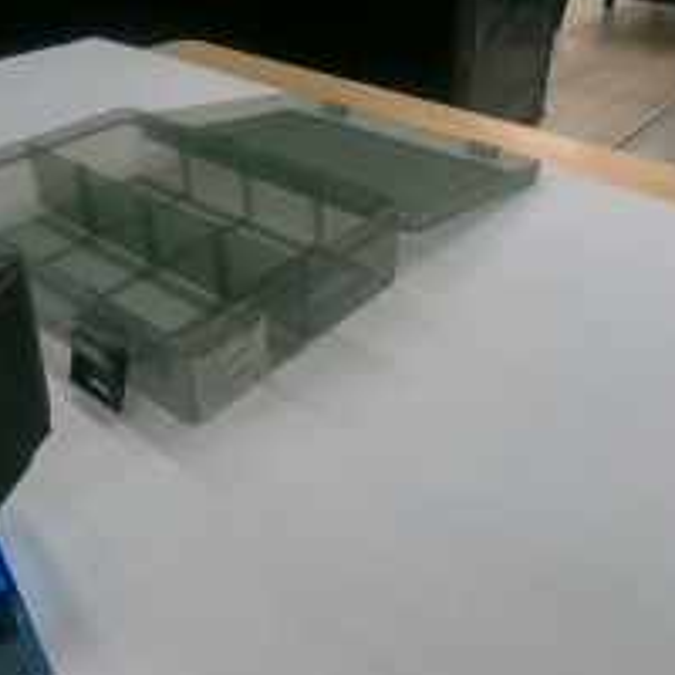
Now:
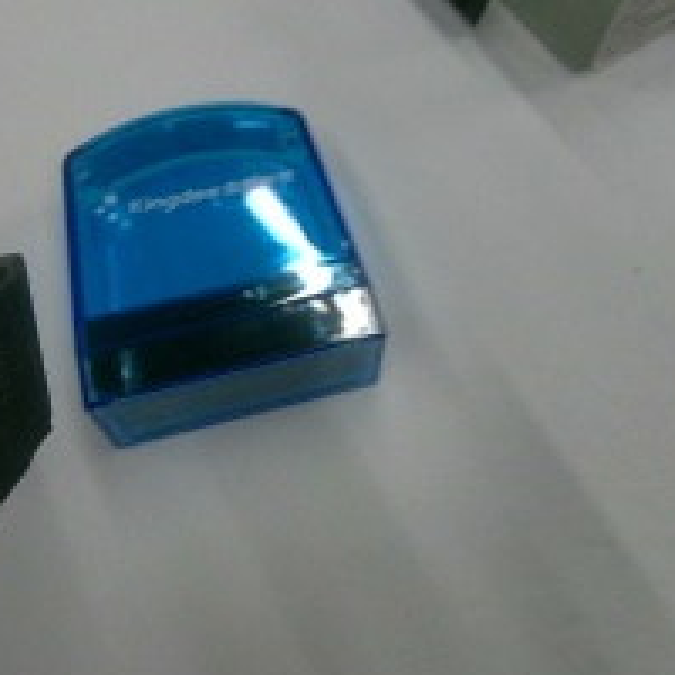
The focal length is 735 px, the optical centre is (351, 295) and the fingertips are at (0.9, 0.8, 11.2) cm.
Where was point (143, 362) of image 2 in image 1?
out of view
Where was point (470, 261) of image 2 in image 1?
[119, 568]
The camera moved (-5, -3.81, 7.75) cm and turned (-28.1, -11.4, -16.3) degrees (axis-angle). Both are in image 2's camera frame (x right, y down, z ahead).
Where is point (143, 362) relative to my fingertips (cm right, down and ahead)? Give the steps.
Same point in image 1: out of view, so can't triangulate
Estimated depth ≈ 11.9 cm
Right of the camera = (x − centre x) × depth ÷ focal length = (143 − 351) × 11.9 ÷ 735 = -3.4 cm
Down from the camera = (y − centre y) × depth ÷ focal length = (362 − 295) × 11.9 ÷ 735 = 1.1 cm
Offset = (right, down, depth) − fingertips = (-3.4, 1.1, 11.9) − (0.9, 0.8, 11.2) = (-4.3, 0.3, 0.7) cm
If I closed now, would that point be between the fingertips? maybe
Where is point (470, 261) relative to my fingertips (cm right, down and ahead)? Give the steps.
Same point in image 1: (119, 568)
Lens distortion: small
With the camera's turn undone = (119, 568) rotated by (28.1, 11.4, 16.3) degrees = (267, 146)
Shift in x = 267 − 470 = -203 px
Pixels from centre = 267 − 351 = -84 px
Depth = (focal length × move right − pixels from centre × move ahead) ÷ shift = (735 × (-5) − (-84) × 7.75) ÷ (-203) = (-3675 − (-651)) ÷ (-203) = -3024 ÷ (-203) = 14.9 cm
Right of the camera = (x − centre x) × depth ÷ focal length = (470 − 351) × 14.9 ÷ 735 = 2.4 cm
Down from the camera = (y − centre y) × depth ÷ focal length = (261 − 295) × 14.9 ÷ 735 = -0.7 cm
Offset = (right, down, depth) − fingertips = (2.4, -0.7, 14.9) − (0.9, 0.8, 11.2) = (1.5, -1.5, 3.7) cm
If I closed now, would that point be between the fingertips? no
